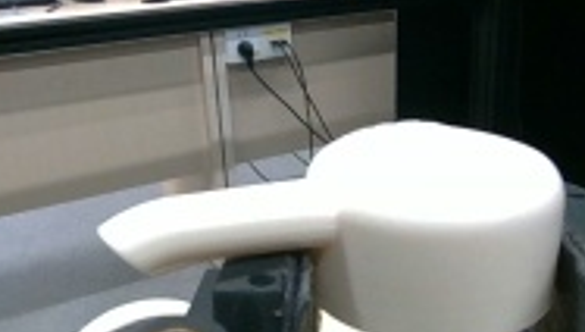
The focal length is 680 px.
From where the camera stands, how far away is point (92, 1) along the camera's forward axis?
170.5cm

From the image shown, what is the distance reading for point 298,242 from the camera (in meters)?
0.086

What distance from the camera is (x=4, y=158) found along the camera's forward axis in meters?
1.564

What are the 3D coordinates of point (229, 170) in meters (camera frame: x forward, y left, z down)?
(1.796, 0.157, 0.013)

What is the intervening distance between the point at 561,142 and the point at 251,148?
79.3 centimetres

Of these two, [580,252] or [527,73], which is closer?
[580,252]

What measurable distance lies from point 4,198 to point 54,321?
0.373m

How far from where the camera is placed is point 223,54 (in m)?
1.671

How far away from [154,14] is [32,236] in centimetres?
138.3

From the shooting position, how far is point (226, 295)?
7.8cm

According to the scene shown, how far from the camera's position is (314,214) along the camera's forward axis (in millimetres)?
85

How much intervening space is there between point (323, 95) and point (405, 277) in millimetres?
1751

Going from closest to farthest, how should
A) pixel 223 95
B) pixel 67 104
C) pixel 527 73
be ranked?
pixel 527 73
pixel 67 104
pixel 223 95

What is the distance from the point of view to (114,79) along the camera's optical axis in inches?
63.39

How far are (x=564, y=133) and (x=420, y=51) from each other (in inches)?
13.54

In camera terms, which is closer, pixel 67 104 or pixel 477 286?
pixel 477 286

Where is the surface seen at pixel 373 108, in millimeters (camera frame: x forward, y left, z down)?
(1899, -232, -161)

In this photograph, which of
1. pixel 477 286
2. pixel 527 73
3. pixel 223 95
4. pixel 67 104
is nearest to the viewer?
pixel 477 286

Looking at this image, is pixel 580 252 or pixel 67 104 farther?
pixel 67 104

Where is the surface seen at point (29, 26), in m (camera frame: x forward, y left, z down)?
(1.022, 0.373, -0.199)

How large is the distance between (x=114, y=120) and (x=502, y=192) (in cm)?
162.1

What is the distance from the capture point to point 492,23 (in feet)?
4.434

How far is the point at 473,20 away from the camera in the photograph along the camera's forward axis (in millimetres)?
1389
